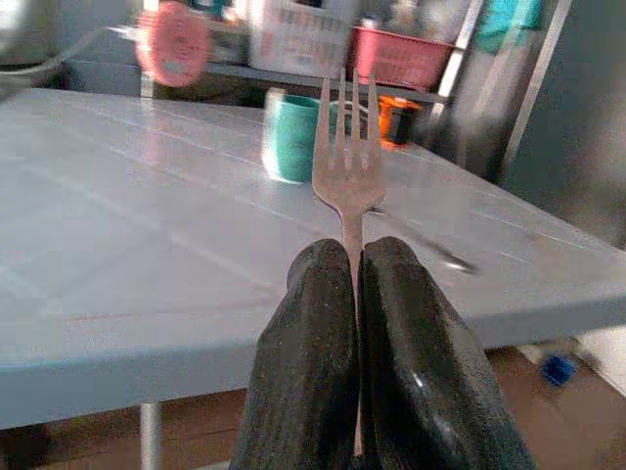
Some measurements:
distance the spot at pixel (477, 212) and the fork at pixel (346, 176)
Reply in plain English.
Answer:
I get 42.7cm.
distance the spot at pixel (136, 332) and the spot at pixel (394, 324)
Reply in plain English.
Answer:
I get 18.9cm.
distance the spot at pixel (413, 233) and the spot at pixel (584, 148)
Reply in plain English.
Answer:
I get 71.1cm.
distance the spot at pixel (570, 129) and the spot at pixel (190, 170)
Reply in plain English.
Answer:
I get 83.2cm.
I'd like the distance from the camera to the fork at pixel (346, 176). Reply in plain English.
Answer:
Depth: 13.3cm.
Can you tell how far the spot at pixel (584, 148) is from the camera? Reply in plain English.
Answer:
Maybe 88.2cm.
